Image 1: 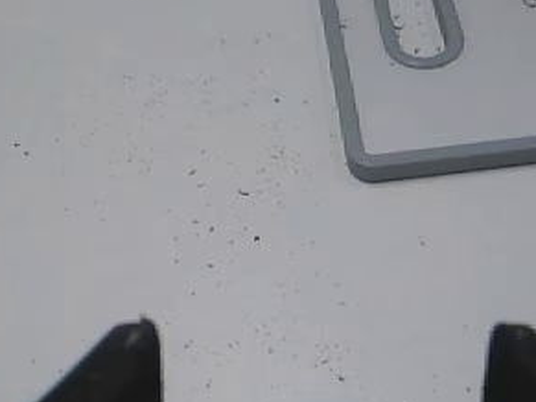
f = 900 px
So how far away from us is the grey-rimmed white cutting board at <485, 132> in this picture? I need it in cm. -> ~40.9 cm
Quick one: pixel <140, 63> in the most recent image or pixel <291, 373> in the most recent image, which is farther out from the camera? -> pixel <140, 63> in the most recent image
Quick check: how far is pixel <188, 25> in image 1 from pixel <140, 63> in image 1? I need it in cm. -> ~3.5 cm
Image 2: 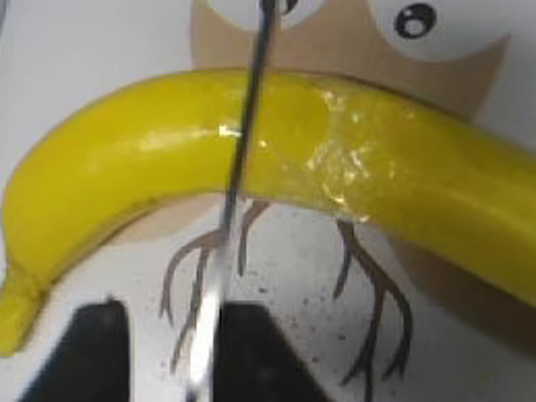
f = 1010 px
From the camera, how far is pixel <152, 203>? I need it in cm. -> ~27.2 cm
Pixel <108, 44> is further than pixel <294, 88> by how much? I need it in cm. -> ~4.0 cm
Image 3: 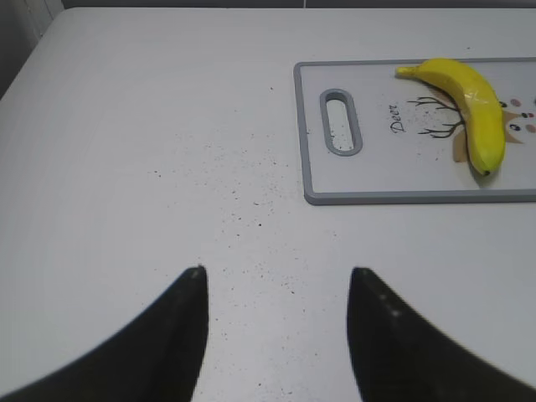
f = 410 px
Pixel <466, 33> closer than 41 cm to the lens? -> no
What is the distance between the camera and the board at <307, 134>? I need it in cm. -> ~46.0 cm
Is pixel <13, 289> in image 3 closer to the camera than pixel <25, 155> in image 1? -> yes
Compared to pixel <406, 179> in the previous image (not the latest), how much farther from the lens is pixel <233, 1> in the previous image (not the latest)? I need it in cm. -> ~4.0 cm
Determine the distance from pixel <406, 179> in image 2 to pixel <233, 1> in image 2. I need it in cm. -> ~7.9 cm
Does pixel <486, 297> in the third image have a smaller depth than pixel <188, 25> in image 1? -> yes
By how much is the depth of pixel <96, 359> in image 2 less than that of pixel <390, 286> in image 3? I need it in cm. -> 25.2 cm
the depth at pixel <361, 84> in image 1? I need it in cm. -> ~43.4 cm
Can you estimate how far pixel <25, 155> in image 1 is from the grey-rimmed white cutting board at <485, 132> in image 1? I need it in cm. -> ~21.5 cm
